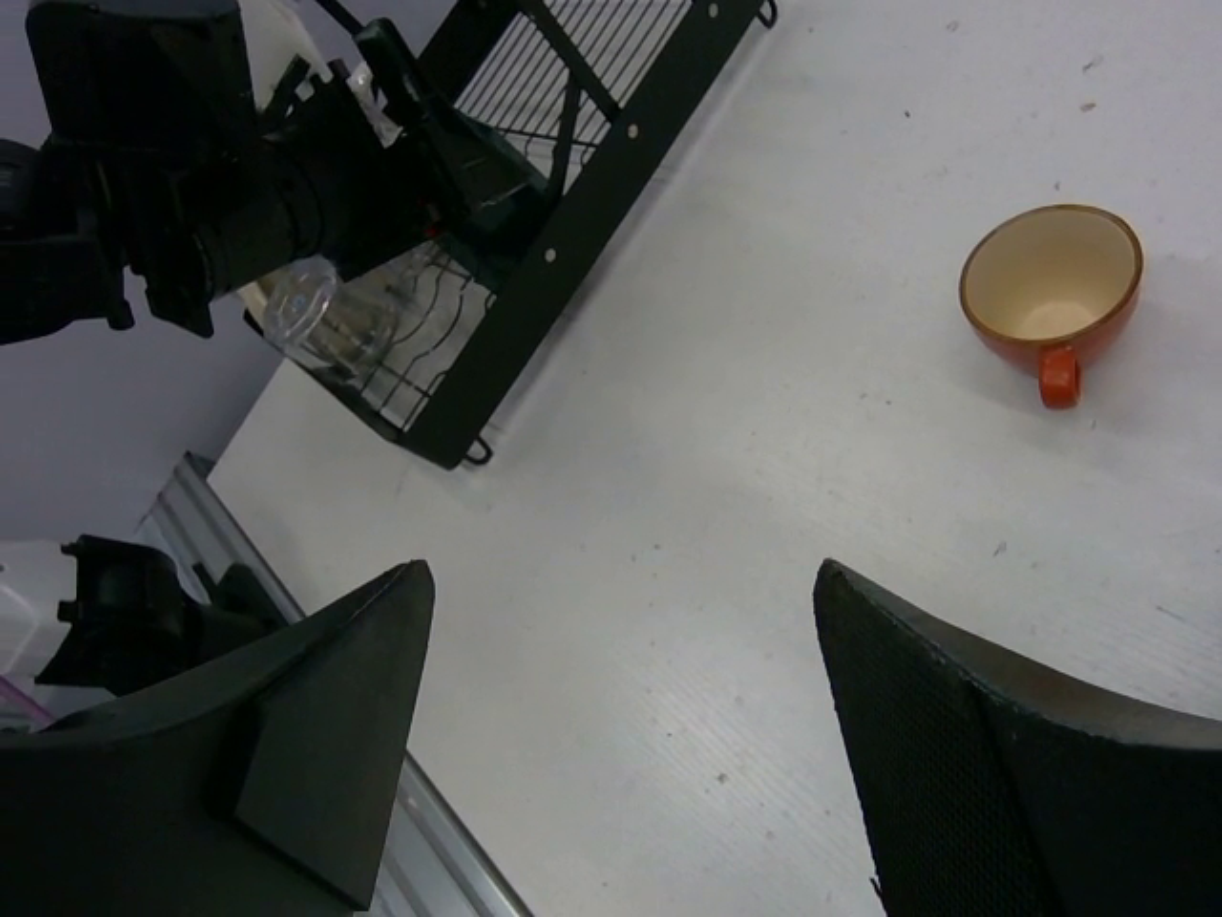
- Quick check: width of the mug seen at column 1051, row 281?
1) 0.5 inches
2) 1.2 inches
3) 0.3 inches
4) 2.6 inches
- 4)
- which of the rack seen at column 592, row 85 and the mug seen at column 1051, row 281 does the camera see from farther away
1) the rack
2) the mug
- 1)
- Please determine how far apart the mug seen at column 1051, row 281 and the rack seen at column 592, row 85 are.
1) 10.8 inches
2) 41.9 inches
3) 5.5 inches
4) 21.3 inches
- 1)
